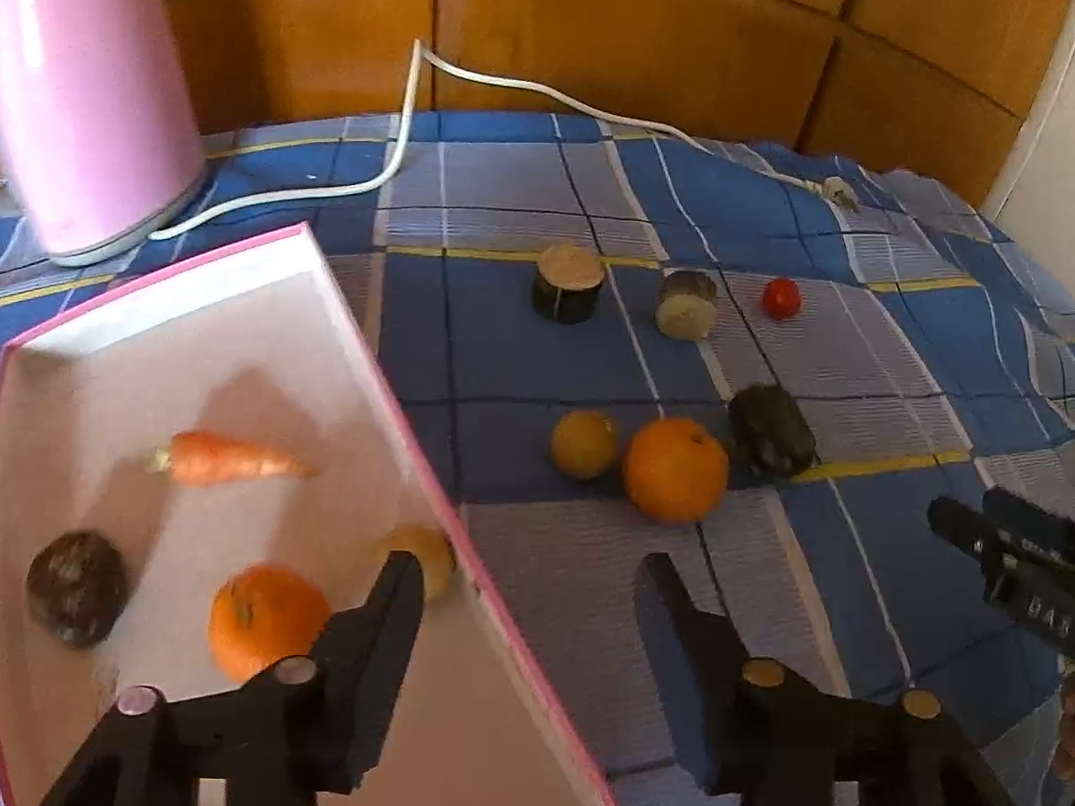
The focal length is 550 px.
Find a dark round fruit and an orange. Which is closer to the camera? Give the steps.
Dark round fruit: pixel (79, 577), depth ≈ 13.9 cm
Orange: pixel (677, 467), depth ≈ 19.5 cm
Comparison: 13.9 < 19.5
Closer: dark round fruit
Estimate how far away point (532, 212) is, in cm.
33.8
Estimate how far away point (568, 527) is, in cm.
20.6
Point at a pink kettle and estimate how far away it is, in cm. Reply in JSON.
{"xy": [114, 98], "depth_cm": 21.8}
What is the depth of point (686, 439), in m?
0.198
